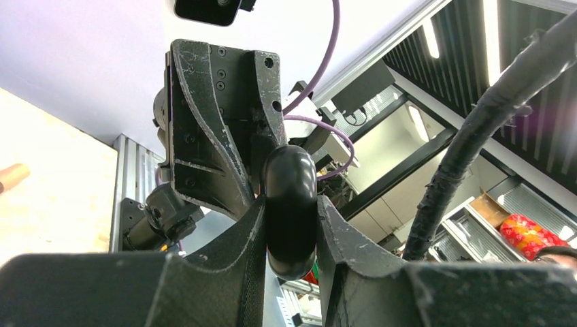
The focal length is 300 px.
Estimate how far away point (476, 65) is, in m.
3.146
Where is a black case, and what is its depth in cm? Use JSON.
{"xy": [289, 174], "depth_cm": 13.1}
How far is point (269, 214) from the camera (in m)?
0.133
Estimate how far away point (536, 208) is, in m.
3.217
